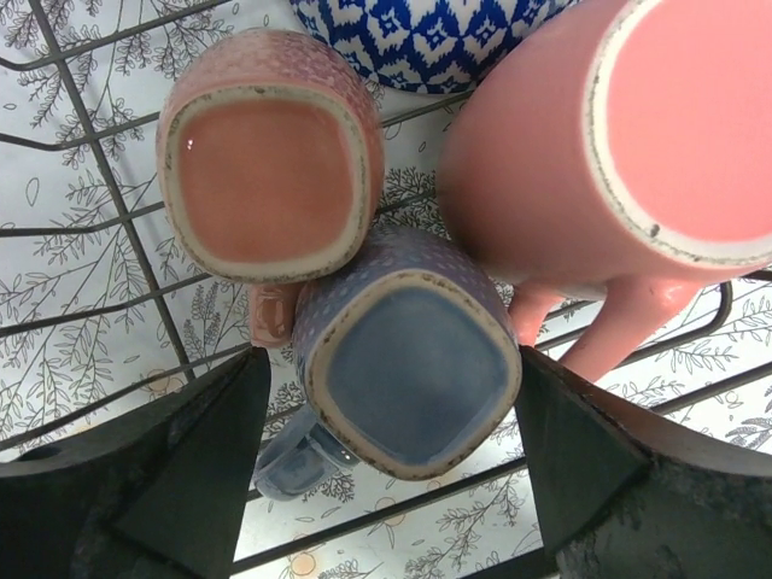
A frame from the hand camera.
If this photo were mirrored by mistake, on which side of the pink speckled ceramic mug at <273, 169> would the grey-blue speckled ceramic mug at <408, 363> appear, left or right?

left

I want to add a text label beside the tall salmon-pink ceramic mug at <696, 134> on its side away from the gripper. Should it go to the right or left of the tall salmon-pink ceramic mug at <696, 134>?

right

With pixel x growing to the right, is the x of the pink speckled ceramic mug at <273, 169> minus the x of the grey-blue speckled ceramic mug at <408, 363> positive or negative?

negative

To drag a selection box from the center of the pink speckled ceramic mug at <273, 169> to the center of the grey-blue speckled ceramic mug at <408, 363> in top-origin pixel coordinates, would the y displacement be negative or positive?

positive

